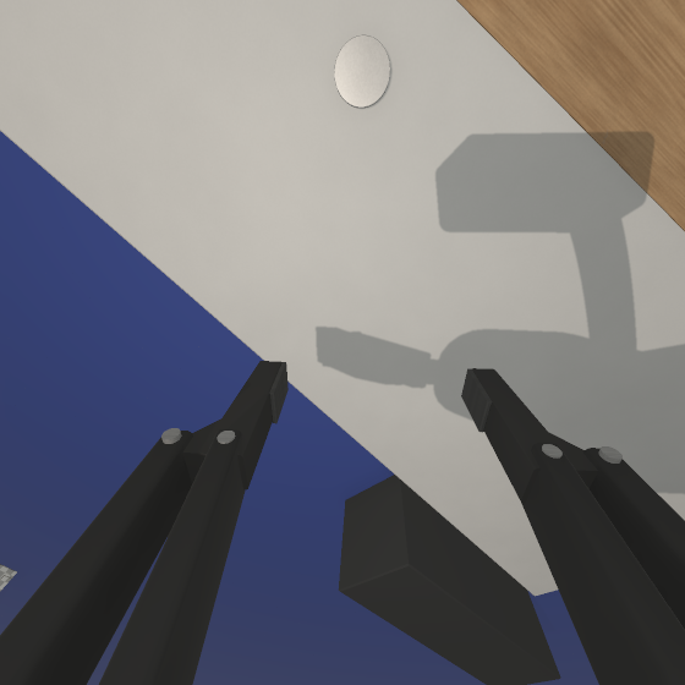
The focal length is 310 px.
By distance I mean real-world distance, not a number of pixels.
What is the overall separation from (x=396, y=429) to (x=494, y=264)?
115mm

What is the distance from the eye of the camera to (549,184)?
0.131 m

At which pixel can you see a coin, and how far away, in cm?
(362, 71), 11.7 cm

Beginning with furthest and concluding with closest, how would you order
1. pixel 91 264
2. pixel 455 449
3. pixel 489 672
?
pixel 489 672 > pixel 91 264 > pixel 455 449

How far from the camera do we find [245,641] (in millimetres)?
1896

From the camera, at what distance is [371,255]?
151 millimetres

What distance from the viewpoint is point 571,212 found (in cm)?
13.5

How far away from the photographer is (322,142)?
0.130 metres

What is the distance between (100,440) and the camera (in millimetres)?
1139

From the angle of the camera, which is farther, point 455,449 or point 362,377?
point 455,449

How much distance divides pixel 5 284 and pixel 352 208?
3.921 ft

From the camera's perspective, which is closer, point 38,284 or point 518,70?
point 518,70

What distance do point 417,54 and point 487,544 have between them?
317mm

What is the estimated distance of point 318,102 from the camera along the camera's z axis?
12.4 cm

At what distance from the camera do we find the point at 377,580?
0.875 metres

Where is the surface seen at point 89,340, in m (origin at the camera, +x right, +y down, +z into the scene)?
(-0.761, -0.006, 0.932)

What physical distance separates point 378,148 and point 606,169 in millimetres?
94

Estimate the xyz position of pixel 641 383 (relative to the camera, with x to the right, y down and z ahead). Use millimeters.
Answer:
(166, 23, 172)
